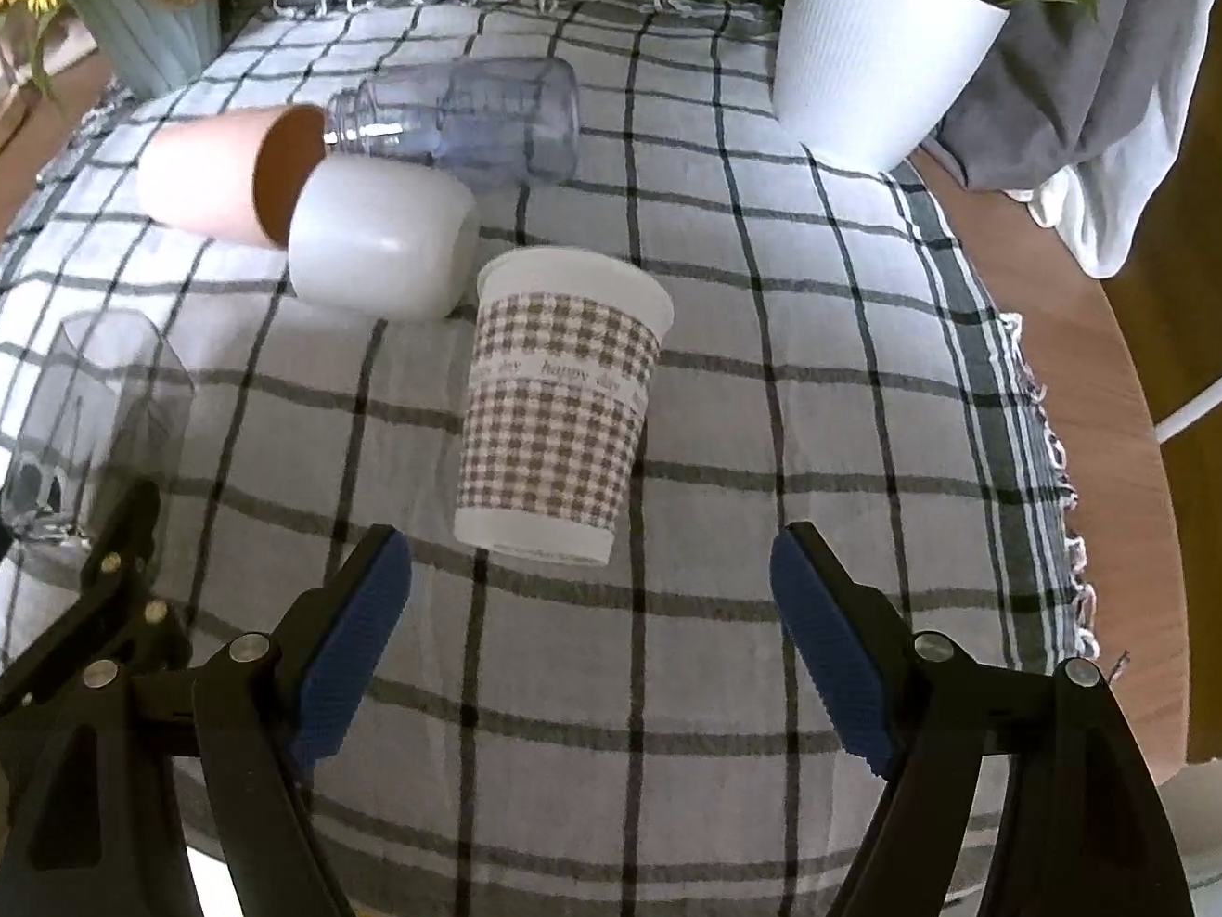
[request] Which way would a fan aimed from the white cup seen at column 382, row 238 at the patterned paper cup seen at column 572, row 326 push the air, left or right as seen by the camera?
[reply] right
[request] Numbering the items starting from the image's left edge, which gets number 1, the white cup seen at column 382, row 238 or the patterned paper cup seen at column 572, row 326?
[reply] the white cup
